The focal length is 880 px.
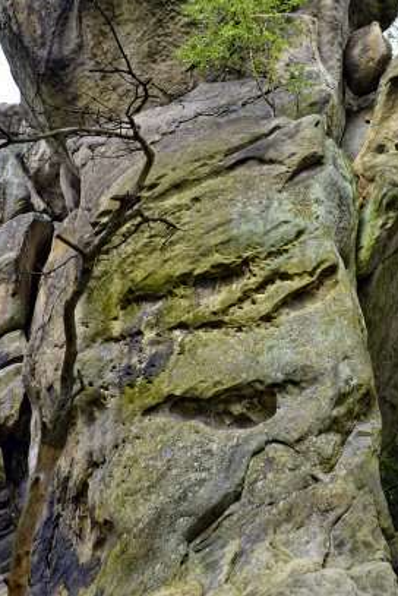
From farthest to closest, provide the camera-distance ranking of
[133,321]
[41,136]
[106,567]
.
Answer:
[133,321]
[106,567]
[41,136]

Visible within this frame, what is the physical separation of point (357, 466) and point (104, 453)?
2.86 m

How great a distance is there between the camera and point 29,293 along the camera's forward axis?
15.3 m

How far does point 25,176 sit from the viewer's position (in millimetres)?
18462

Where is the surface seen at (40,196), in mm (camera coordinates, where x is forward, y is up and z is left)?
(18095, 2072, 3239)

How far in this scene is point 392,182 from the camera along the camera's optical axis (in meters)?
12.5

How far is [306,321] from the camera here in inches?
385

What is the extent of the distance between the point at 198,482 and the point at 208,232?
131 inches

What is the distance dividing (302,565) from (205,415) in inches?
88.6

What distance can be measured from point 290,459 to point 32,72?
9.20m

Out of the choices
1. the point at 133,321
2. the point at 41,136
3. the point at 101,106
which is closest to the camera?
the point at 41,136

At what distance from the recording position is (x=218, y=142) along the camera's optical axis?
1194 cm

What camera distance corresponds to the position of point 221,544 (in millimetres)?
8426

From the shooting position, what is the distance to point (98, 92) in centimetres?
1477

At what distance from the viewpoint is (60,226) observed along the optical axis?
1486 centimetres

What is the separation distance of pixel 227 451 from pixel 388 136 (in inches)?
255

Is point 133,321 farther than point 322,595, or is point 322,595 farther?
point 133,321

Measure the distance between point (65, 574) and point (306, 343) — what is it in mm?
3636

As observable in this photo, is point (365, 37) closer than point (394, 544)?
No

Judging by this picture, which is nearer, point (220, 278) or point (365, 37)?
point (220, 278)

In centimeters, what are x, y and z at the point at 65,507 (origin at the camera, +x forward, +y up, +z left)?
(1063, -242, 155)

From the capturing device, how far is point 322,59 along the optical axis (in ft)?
45.4

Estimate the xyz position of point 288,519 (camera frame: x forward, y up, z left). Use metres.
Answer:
(8.40, -2.04, -0.84)
